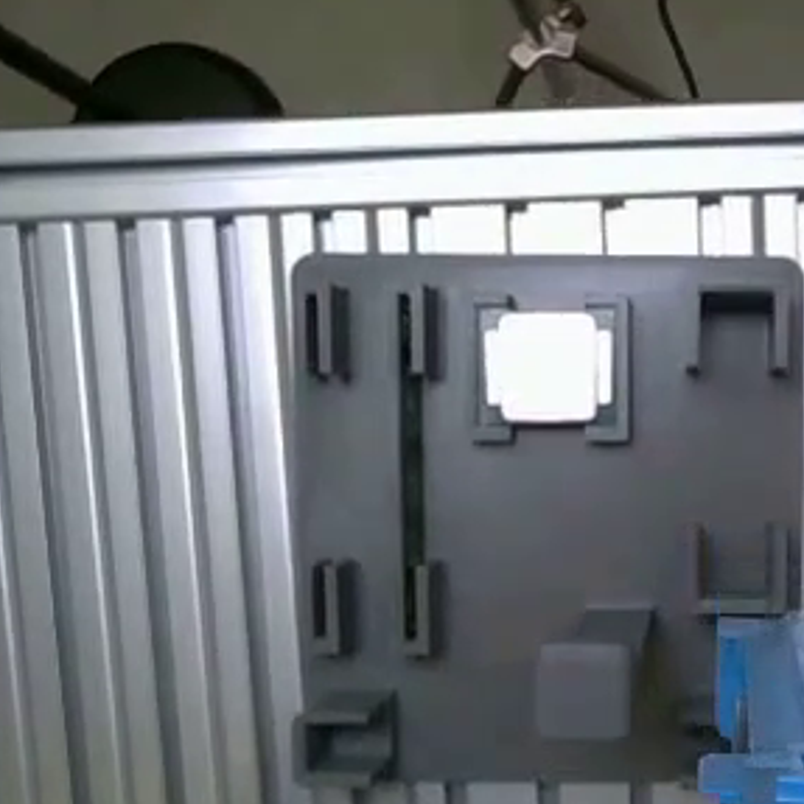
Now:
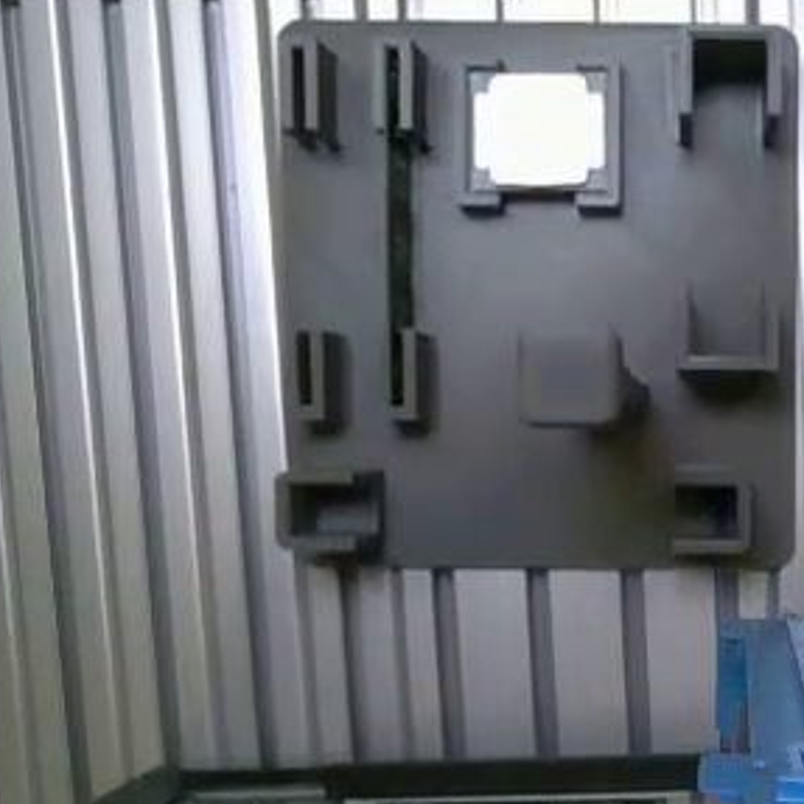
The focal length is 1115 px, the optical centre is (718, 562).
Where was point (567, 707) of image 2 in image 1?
out of view
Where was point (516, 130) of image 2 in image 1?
[527, 367]
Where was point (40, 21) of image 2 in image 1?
[57, 253]
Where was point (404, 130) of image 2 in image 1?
[416, 371]
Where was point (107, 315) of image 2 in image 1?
[124, 542]
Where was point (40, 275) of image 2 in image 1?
[58, 504]
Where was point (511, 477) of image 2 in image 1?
[524, 702]
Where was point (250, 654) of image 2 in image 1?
out of view
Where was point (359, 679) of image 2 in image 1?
out of view
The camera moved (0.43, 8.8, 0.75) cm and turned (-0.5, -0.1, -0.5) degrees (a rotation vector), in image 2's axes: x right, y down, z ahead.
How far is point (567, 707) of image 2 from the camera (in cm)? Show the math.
In image 1: out of view, so can't triangulate
Depth by eye ≈ 46.6 cm
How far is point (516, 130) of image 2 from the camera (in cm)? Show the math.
In image 1: (527, 367)
Lens distortion: small
Corrected for the turn = (527, 367) rotated by (0.5, 0.1, 0.5) degrees = (530, 355)
Parallax in y = 355 − 130 = 225 px
Pixels from centre = 355 − 562 = -207 px
Depth = (focal length × move down − pixels from centre × move ahead) ÷ parallax = (1115 × 8.8 − (-207) × 0.75) ÷ 225 = (9812 − (-155.25)) ÷ 225 = 9967.25 ÷ 225 = 44.3 cm
